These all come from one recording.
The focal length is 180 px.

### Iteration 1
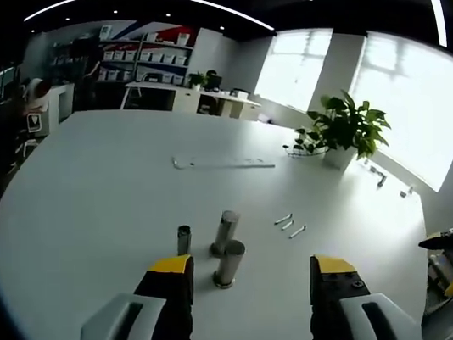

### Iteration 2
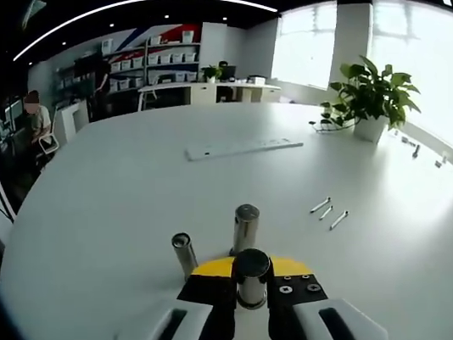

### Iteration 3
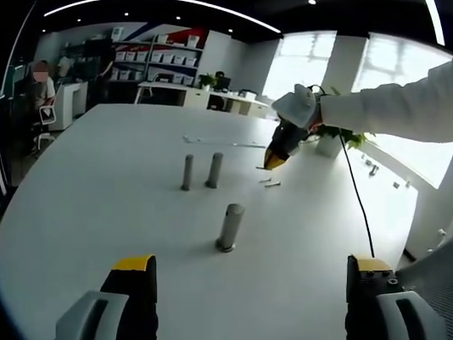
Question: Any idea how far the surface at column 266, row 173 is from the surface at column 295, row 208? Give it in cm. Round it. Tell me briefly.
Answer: Roughly 14 centimetres.

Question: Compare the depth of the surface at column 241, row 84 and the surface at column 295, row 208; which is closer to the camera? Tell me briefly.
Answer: The closer one is the surface at column 295, row 208.

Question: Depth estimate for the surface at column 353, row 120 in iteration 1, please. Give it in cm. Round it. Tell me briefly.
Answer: About 63 centimetres.

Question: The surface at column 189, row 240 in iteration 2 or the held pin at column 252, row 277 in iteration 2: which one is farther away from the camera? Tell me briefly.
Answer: The surface at column 189, row 240 in iteration 2 is further away.

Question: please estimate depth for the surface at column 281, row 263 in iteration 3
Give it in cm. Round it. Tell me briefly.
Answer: Roughly 21 centimetres from the viewpoint.

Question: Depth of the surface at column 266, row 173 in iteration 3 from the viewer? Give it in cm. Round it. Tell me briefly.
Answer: Somewhere near 45 centimetres.

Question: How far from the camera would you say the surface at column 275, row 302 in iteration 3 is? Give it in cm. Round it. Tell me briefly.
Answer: The surface at column 275, row 302 in iteration 3 sits about 15 centimetres away.

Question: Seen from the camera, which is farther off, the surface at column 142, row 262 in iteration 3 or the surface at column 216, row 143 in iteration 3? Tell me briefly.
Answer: The surface at column 216, row 143 in iteration 3, it's more distant.

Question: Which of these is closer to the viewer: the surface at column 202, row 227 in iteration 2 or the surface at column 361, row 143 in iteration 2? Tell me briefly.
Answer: The closer one is the surface at column 202, row 227 in iteration 2.

